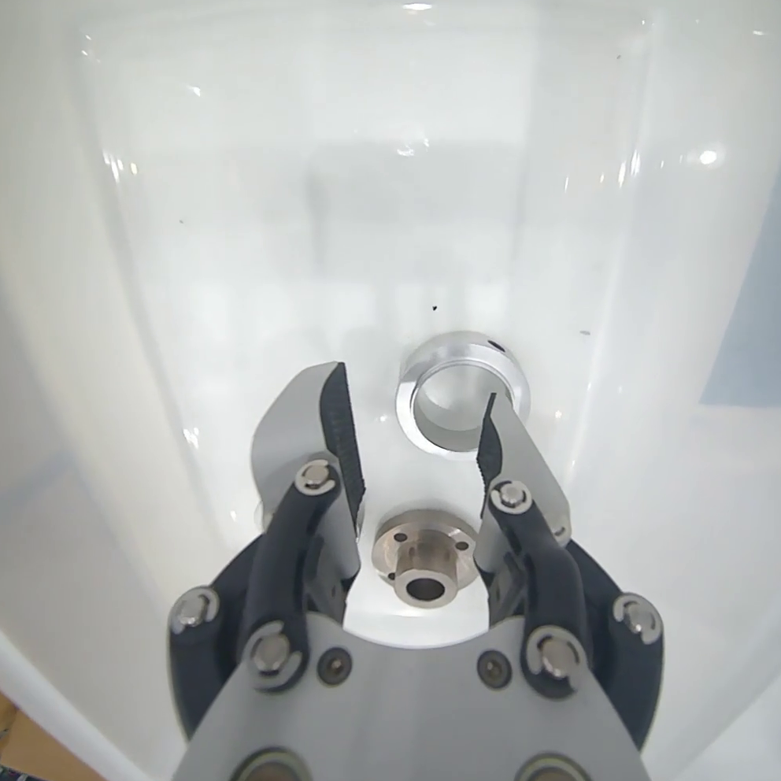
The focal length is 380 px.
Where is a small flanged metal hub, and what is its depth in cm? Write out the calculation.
Position in the image: (424, 560)
Endpoints: (419, 509), (428, 608)
Span in the image = √((428 − 419)² + (608 − 509)²) = 99 px
Physical span ≈ 4.8 cm
Depth = focal length × physical span ÷ span in the image = 380 × 4.8 ÷ 99 = 18.4 cm
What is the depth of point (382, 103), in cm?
10.8
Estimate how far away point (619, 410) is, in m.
0.152
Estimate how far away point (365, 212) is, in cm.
12.2
